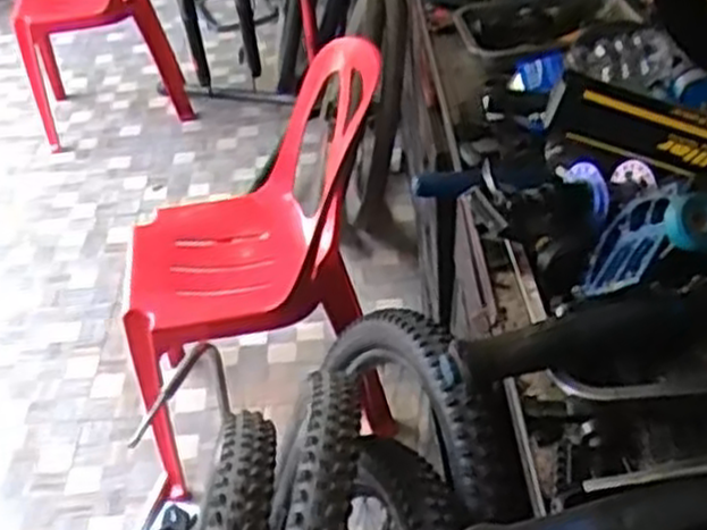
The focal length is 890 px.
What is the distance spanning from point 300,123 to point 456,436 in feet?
3.196

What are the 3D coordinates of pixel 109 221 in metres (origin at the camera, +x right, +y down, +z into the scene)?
(-0.690, -0.122, 2.521)

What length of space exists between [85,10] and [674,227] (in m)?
2.433

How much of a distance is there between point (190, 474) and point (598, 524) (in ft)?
4.449

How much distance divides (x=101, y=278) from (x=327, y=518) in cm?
163.1

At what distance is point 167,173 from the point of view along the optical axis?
274.8cm

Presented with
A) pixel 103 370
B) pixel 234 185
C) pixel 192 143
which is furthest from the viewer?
pixel 192 143

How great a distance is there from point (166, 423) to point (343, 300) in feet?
1.535

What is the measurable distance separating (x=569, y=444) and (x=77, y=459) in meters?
1.449

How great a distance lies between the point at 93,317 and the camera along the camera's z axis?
224.2 centimetres

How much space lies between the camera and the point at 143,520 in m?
1.736

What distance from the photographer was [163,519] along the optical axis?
5.580ft

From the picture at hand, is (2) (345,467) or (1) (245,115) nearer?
(2) (345,467)

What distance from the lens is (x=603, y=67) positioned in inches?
40.86

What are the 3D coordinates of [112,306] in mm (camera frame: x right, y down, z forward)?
(-613, 107, 2272)

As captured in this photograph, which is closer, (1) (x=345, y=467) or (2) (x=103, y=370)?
(1) (x=345, y=467)

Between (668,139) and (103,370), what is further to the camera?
(103,370)

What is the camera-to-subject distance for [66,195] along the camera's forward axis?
2688 millimetres

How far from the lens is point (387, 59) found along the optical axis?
7.084 feet

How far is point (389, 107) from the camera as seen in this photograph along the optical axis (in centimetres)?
223.8

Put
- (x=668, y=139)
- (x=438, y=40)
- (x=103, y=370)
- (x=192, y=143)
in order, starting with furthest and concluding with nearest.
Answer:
(x=192, y=143), (x=103, y=370), (x=438, y=40), (x=668, y=139)

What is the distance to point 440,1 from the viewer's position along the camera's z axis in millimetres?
1455

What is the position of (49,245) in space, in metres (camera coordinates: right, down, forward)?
(-0.836, -0.053, 2.452)
